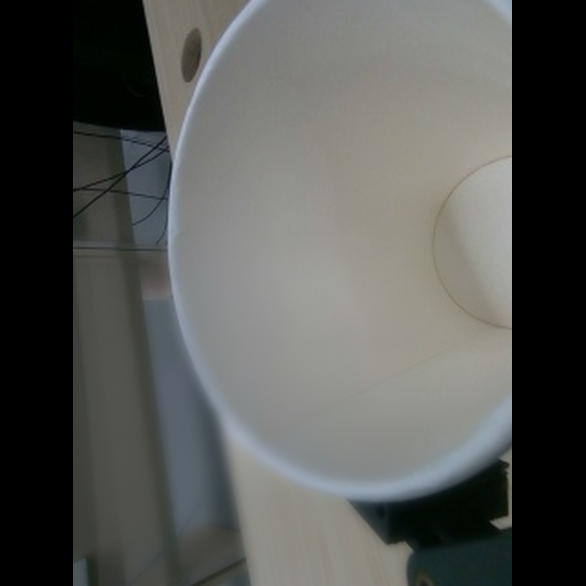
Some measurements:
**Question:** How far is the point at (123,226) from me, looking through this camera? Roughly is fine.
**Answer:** approx. 1.6 metres

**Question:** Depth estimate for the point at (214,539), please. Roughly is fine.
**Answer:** approx. 1.5 metres

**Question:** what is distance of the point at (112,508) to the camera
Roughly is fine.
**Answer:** approx. 1.3 metres

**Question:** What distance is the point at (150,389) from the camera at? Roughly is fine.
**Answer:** approx. 1.4 metres

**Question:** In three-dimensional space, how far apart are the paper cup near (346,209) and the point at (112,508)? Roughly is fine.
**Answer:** approx. 1.5 metres

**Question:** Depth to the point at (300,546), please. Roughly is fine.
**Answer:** approx. 0.3 metres

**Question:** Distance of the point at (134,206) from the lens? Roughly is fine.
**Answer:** approx. 1.7 metres

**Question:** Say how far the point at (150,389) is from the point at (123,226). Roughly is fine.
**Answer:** approx. 0.6 metres

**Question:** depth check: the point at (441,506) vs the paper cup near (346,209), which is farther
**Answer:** the paper cup near (346,209)

